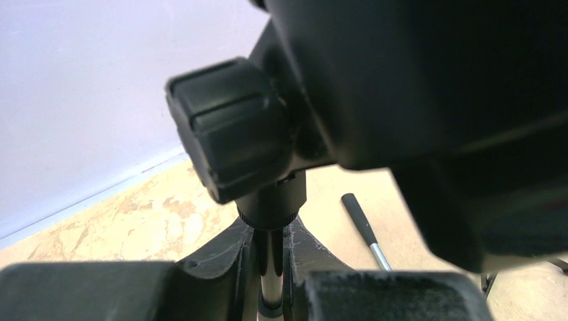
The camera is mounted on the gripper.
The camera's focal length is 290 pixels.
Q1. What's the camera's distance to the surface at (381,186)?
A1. about 42.8 centimetres

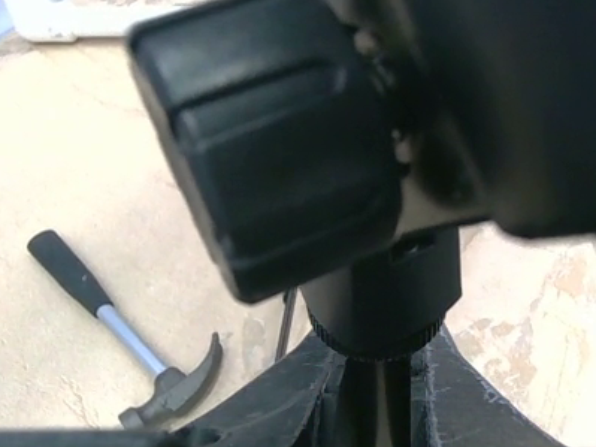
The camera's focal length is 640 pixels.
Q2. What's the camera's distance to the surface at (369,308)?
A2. about 9.1 centimetres

